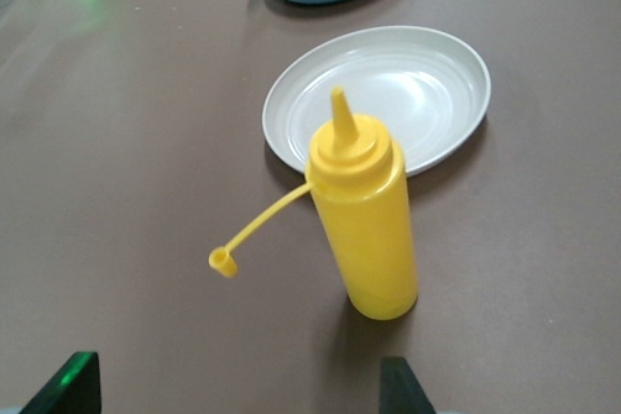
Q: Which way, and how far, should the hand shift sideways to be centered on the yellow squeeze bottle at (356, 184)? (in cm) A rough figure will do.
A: Right 5 cm
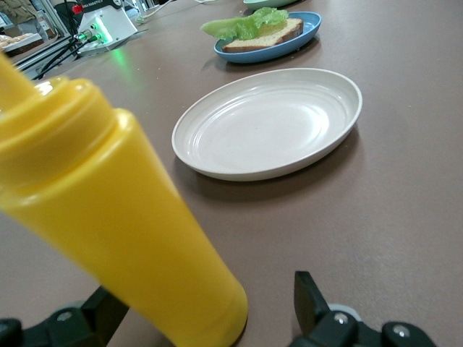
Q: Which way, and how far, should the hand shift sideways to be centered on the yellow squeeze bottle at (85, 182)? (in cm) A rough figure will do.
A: Left 3 cm
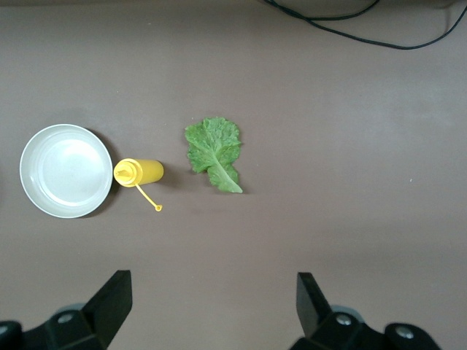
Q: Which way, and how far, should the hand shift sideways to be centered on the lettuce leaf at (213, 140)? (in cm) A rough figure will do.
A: Left 3 cm
